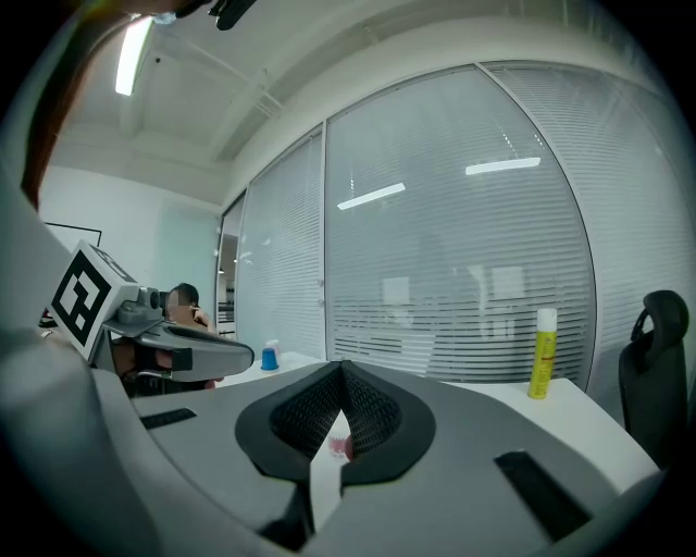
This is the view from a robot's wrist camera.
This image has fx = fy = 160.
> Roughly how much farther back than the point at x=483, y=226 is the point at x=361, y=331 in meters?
0.218 m
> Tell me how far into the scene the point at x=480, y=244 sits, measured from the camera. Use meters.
0.443 m
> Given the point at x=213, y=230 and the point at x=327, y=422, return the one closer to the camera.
the point at x=327, y=422
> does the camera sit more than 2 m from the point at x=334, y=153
no
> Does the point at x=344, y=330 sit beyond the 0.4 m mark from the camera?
yes
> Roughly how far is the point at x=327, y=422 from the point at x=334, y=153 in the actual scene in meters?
1.117 m
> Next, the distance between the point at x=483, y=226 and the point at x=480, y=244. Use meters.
0.062 m
